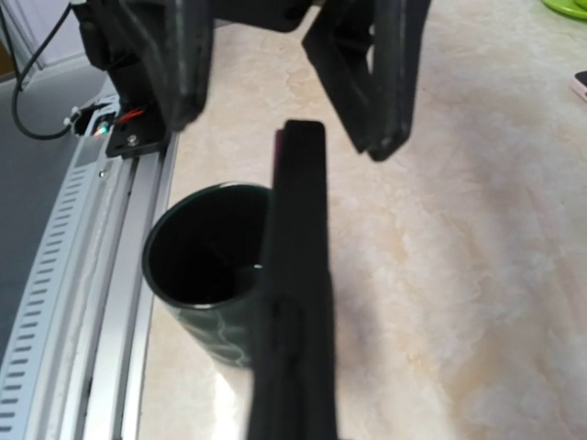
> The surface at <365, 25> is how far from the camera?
About 152 mm
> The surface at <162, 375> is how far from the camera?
About 299 mm
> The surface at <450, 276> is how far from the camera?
About 304 mm
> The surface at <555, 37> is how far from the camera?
About 471 mm
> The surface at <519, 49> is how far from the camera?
About 466 mm
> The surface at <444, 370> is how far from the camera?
About 263 mm
